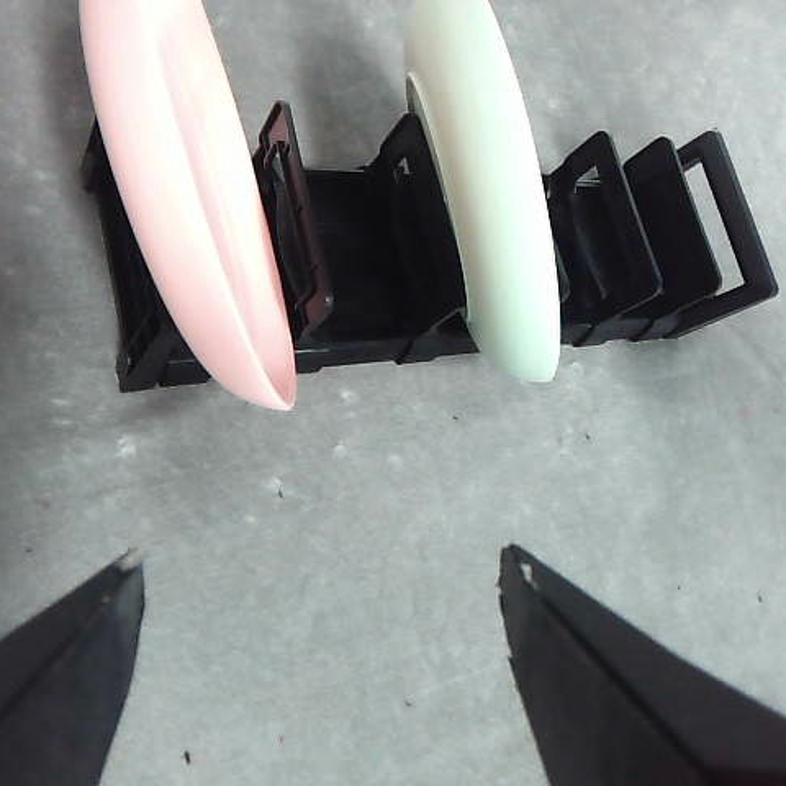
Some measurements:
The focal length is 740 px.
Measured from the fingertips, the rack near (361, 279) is 310mm away.
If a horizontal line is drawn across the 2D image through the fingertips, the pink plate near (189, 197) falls above it.
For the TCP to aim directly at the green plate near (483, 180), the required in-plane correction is 61mm right and 47mm up.
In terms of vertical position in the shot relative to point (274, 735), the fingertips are further up.
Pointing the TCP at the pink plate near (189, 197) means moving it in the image up.
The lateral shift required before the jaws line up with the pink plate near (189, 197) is 40mm left.
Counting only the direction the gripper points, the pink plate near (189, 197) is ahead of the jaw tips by 116mm.
